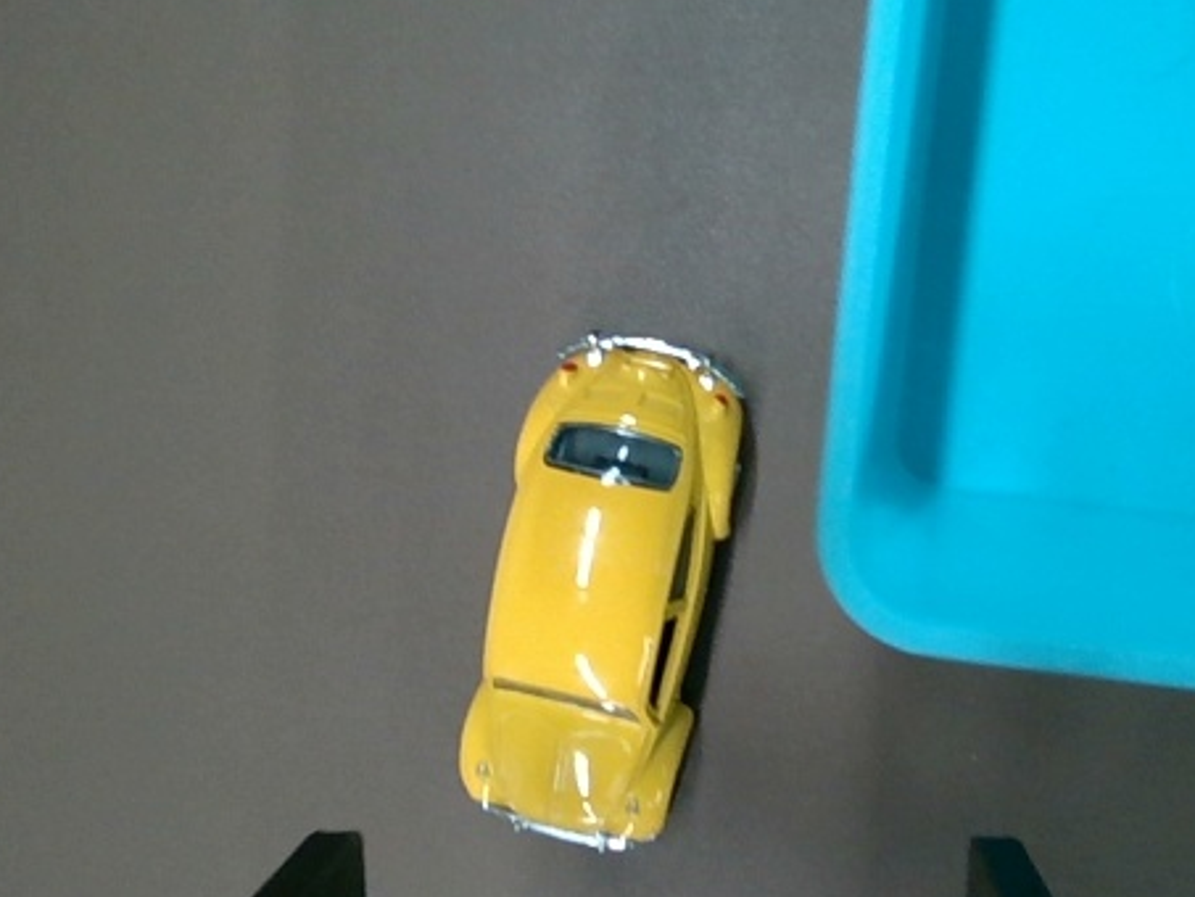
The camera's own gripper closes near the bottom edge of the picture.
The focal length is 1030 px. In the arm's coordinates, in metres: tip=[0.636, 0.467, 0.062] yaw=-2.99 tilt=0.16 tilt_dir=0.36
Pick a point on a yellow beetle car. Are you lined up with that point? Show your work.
Yellow beetle car: pixel (576, 734)
Where the gripper would land: (731, 722)
Offset right in the image ≈ -0.027 m
Offset up in the image ≈ 0.006 m
Image right, in the arm's axes = (cos(yaw), sin(yaw)) = (cos(-2.99), sin(-2.99)) = (-0.989, -0.151)
Image up, in the arm's axes = (-sin(yaw), cos(yaw)) = (0.151, -0.989)
Move = offset right · image right + offset up · image up = -0.027 · (-0.989, -0.151) + 0.006 · (0.151, -0.989) = (0.028, -0.002) m
Goal = tip + move = (0.636, 0.467) + (0.028, -0.002) = (0.664, 0.465) m
Length of the move = √(0.028² + (-0.002)²) = 0.028 m
Lined up (within 0.02 m)? 0.028 ≥ 0.02, so no
